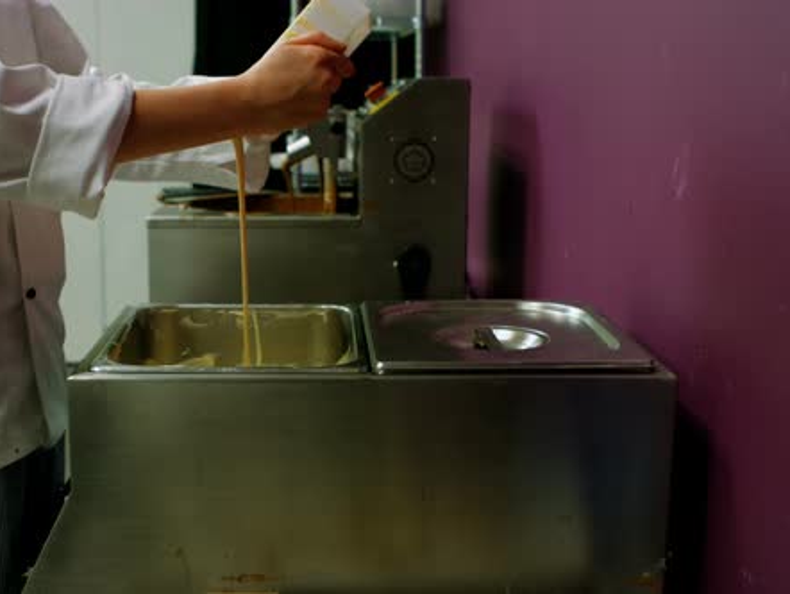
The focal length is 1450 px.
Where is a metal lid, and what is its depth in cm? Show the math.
Pixel: (497, 337)
Opposite edges: (365, 330), (651, 358)
Size in the image = sqrt((651 - 365)^2 + (358 - 330)^2) = 287 px
True size ≈ 30.0 cm
Distance = focal length * true size / size in the image = 1450 * 30.0 / 287 = 151.6 cm
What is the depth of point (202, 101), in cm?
136.6
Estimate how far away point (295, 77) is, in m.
1.387
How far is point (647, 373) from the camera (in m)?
1.364
